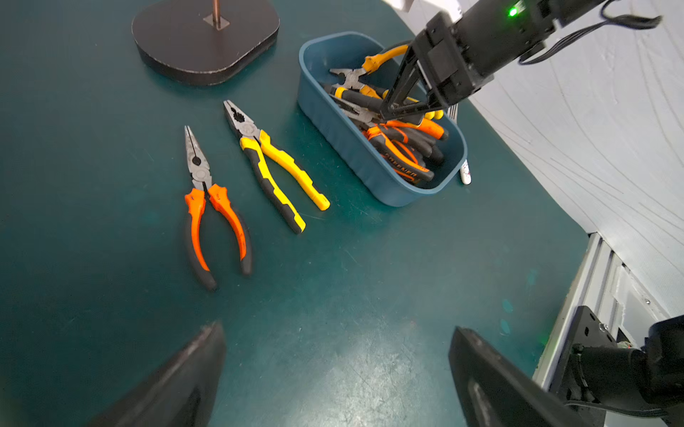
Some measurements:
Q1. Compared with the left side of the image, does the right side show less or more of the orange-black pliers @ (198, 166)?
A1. Less.

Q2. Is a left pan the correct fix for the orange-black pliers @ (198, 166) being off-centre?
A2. Yes.

